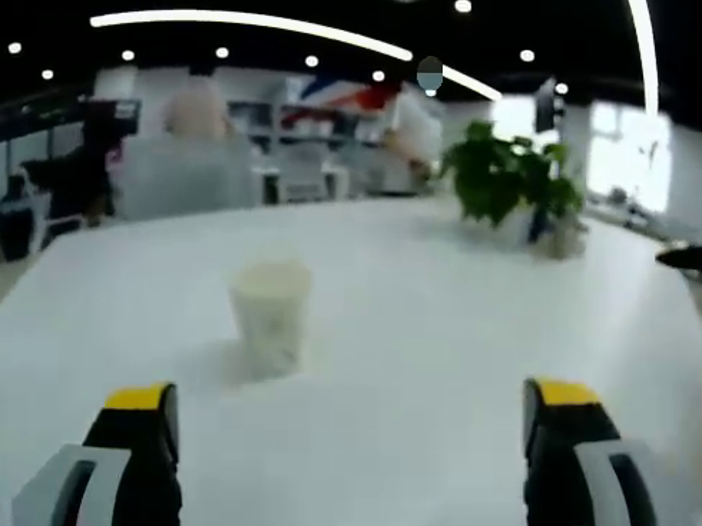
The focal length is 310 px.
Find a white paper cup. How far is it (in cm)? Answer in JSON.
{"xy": [271, 290], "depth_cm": 23.5}
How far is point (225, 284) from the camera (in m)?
0.42
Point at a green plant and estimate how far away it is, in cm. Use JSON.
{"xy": [500, 175], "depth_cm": 58.3}
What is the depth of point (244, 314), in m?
0.23
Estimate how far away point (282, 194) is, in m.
2.76
